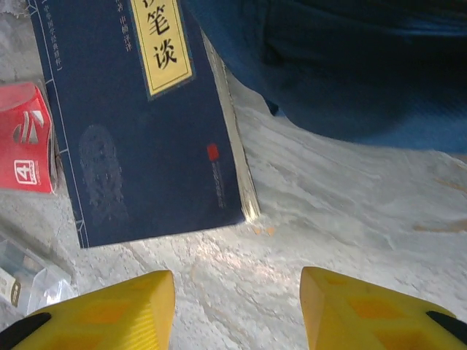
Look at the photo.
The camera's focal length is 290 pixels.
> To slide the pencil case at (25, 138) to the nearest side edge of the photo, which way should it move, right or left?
left
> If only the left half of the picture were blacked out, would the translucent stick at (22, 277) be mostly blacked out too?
yes
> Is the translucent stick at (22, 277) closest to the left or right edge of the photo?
left
